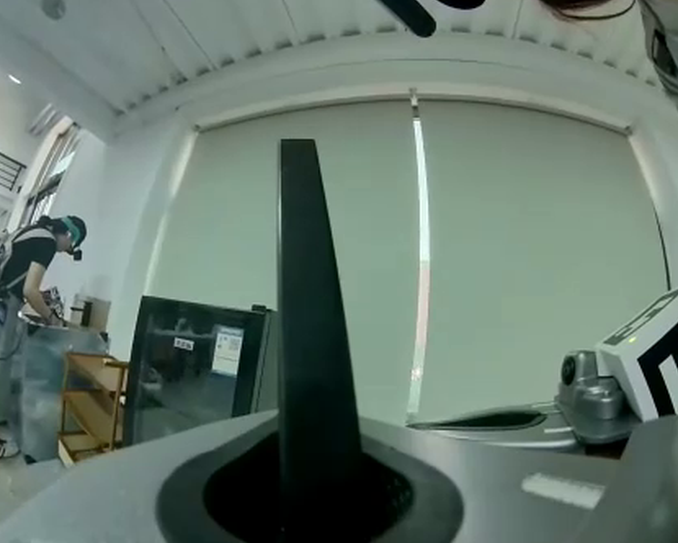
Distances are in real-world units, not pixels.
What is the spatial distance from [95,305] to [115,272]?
0.272 metres

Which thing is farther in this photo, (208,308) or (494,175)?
(494,175)

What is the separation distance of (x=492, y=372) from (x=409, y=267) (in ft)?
2.028

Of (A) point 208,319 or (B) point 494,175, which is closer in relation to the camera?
(A) point 208,319

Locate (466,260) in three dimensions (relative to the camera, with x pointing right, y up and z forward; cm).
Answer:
(61.8, 5.6, 116.6)

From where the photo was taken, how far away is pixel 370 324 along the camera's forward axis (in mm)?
1148

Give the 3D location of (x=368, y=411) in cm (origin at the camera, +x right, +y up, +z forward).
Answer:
(15.0, -63.2, 103.3)

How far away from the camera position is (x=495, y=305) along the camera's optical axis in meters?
1.086

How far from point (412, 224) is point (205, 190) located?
138.6 centimetres

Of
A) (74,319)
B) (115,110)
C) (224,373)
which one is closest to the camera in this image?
(224,373)

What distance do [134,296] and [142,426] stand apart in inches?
48.12

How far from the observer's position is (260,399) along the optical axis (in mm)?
499

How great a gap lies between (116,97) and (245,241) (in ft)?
7.263

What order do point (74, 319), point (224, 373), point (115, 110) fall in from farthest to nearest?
point (115, 110) > point (74, 319) > point (224, 373)

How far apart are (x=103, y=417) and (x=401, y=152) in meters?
2.089

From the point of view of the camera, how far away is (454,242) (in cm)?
119.7

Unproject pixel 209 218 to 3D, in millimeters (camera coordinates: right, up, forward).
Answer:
(-840, 366, 1476)

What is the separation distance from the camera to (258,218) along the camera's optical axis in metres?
1.406

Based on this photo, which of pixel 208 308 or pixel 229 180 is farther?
pixel 229 180

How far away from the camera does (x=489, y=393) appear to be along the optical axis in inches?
38.55

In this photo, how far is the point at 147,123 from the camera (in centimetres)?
170.3

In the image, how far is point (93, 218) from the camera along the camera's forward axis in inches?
57.41

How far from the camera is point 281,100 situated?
1.573 metres
